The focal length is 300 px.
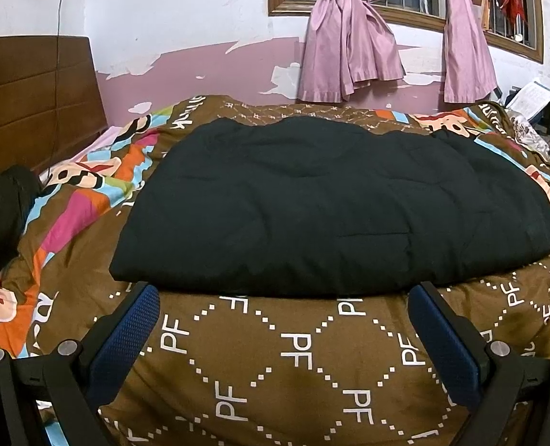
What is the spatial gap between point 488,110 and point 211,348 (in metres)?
1.49

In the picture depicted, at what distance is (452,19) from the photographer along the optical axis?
3.220ft

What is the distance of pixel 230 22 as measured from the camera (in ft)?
3.46

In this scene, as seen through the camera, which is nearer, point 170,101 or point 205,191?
point 205,191

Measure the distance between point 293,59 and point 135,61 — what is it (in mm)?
747

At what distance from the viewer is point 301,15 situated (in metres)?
1.05

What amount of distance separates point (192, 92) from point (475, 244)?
1291mm

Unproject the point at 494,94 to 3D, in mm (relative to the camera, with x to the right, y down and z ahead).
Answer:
(1190, -670, 1137)

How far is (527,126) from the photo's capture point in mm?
937

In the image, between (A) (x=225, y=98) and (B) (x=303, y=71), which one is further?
(B) (x=303, y=71)

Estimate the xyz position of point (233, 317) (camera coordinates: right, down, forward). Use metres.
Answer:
(-0.036, 0.081, 0.241)

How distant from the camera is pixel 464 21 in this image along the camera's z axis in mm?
967

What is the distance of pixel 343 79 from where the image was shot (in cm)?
110.0

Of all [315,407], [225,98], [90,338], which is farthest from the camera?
[225,98]

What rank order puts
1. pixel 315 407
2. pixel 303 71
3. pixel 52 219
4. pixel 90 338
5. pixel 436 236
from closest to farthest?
pixel 90 338
pixel 315 407
pixel 436 236
pixel 52 219
pixel 303 71

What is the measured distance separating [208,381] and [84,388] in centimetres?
17.0

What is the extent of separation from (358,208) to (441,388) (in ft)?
0.62

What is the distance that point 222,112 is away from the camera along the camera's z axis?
0.90 meters

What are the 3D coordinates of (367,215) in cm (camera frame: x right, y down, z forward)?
(7.9, -0.5, 24.2)

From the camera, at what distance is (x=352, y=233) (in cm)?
23.7

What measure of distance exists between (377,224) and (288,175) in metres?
0.09

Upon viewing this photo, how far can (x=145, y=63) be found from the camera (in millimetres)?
1119

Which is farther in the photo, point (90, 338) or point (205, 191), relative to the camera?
point (205, 191)
